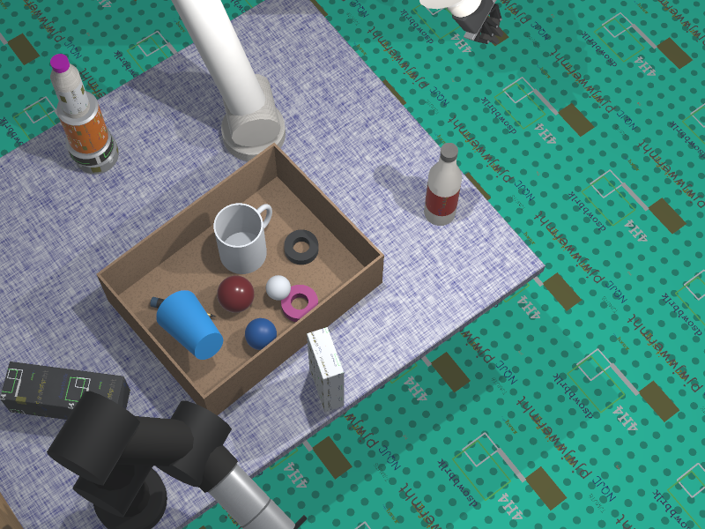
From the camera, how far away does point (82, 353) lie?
2198 mm

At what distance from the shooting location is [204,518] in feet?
9.18

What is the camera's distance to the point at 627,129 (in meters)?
3.23

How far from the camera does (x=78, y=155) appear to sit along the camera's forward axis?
90.04 inches

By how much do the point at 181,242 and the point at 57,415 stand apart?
383 millimetres

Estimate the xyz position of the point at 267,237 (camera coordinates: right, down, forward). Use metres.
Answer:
(-0.158, -0.050, 2.292)

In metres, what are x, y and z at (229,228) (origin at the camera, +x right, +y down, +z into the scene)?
(-0.226, -0.065, 2.263)

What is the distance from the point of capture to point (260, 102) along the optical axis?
2.25 m

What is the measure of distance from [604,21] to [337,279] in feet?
4.90

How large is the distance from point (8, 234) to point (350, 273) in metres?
0.64

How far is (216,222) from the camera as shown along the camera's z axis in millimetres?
2184

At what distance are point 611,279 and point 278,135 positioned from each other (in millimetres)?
1087

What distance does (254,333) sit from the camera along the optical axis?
2.16m

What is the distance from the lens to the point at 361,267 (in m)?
2.27

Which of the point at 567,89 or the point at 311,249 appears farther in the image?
the point at 567,89

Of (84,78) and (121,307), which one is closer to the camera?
(121,307)

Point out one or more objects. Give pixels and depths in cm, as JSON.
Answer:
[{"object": "mug", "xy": [241, 232], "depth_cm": 229.2}, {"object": "box", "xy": [56, 389], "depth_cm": 209.1}]
